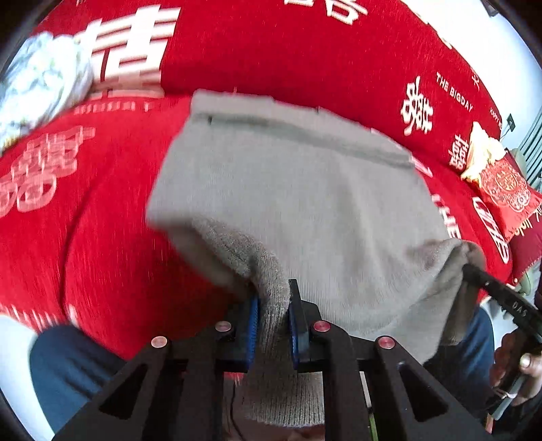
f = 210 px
Does the gap between the lens and the point at <192, 106> exceed 40 centimetres? -> No
camera-to-small grey knit garment at pixel <298, 190> minus camera-to-point at <206, 350> in centimeters? Spell it out. -> Sixteen centimetres
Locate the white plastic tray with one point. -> White plastic tray not visible
